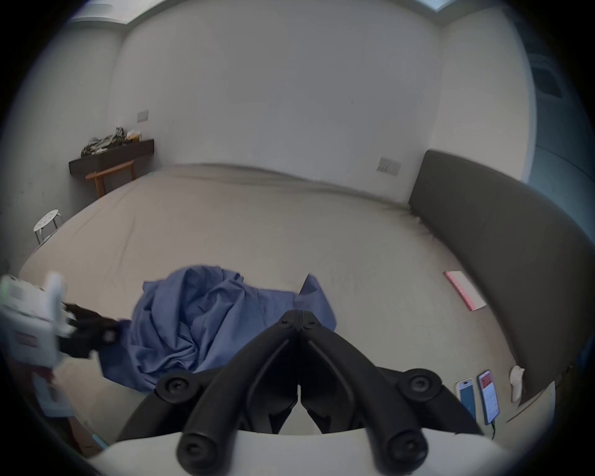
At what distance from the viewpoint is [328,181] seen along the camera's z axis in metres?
1.242

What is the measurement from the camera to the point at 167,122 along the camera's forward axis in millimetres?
1015

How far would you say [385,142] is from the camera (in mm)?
1036

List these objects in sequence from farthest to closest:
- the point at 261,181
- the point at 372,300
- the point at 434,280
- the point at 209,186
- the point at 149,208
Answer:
the point at 261,181
the point at 209,186
the point at 149,208
the point at 434,280
the point at 372,300

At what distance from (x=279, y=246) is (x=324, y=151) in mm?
913

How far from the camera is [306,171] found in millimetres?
1214

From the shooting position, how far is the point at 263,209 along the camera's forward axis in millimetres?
707

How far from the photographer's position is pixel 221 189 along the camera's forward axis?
81.5 centimetres

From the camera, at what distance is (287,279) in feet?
1.358

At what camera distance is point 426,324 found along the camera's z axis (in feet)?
1.109

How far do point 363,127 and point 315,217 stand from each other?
82.2 cm

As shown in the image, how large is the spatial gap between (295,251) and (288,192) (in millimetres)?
501

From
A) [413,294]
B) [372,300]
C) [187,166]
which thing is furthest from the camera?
[187,166]

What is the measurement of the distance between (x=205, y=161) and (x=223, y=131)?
0.282m

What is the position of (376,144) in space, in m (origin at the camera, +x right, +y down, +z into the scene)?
(0.557, -0.665, 1.053)

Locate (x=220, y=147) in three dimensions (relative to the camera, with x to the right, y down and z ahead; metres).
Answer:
(-0.579, -0.689, 1.146)

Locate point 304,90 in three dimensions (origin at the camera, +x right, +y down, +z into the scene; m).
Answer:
(0.051, -0.986, 0.901)

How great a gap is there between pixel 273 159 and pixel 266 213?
696mm

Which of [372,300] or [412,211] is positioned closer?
[372,300]

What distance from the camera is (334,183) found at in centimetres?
124.4

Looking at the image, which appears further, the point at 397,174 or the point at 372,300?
the point at 397,174

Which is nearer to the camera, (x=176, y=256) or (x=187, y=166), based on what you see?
(x=176, y=256)

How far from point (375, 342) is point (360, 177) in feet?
3.809
